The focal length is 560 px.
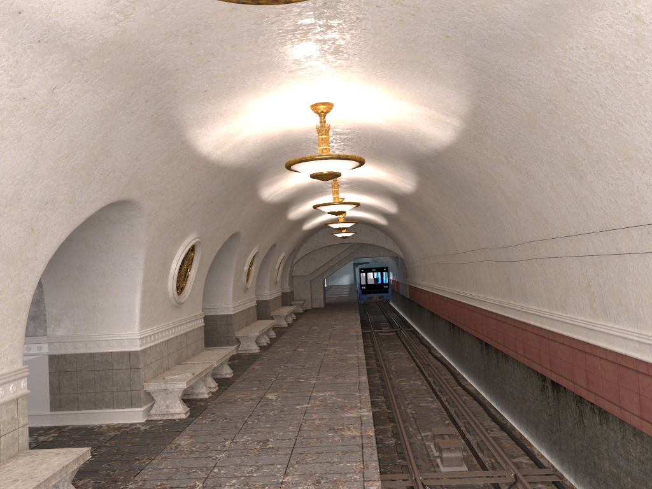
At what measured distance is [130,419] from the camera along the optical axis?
7.73m

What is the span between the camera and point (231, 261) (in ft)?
44.5

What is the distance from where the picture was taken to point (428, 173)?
385 inches

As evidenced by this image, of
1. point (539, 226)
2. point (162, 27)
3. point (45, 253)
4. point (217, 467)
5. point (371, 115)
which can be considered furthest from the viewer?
point (371, 115)

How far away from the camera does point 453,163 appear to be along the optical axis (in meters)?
8.24

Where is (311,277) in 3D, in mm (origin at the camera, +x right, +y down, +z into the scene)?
(-739, 1651, 27894)

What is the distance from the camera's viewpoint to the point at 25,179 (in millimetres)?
4408

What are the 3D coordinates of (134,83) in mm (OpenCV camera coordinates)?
(-1579, -1332, 4661)

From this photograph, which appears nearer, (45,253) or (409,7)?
(409,7)

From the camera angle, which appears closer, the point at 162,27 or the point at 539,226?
the point at 162,27

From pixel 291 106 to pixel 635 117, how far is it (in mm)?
4044

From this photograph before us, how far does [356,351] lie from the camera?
13.0m

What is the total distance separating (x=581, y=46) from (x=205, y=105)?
12.0ft

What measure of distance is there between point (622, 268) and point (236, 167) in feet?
18.2

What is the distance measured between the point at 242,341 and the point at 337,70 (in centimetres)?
928

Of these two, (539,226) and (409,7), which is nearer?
(409,7)

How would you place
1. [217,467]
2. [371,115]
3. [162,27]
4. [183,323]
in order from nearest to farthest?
[162,27], [217,467], [371,115], [183,323]

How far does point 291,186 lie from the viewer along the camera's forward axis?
1246 centimetres

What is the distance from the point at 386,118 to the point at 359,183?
611cm

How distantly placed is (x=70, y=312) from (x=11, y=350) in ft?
10.0

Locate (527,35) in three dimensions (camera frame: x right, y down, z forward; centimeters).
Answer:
(144, -150, 404)

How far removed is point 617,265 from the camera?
5368mm

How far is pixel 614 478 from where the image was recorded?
20.1 ft
